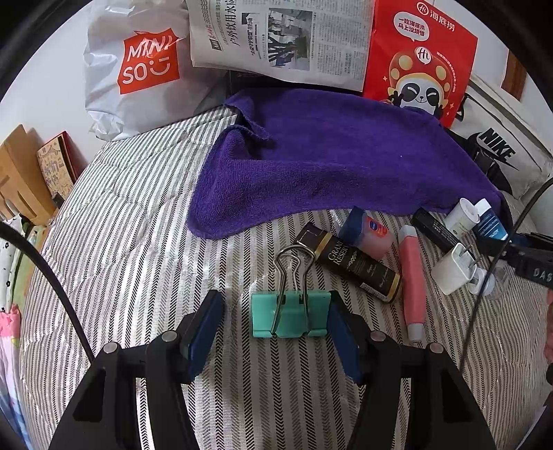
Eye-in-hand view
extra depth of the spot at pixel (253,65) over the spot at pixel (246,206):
5cm.
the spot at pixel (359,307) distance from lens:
12cm.
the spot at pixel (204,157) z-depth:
21cm.
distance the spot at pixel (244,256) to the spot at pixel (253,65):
23cm.
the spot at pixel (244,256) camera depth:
14cm.
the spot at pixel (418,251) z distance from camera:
13cm.
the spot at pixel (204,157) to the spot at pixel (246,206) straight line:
11cm.
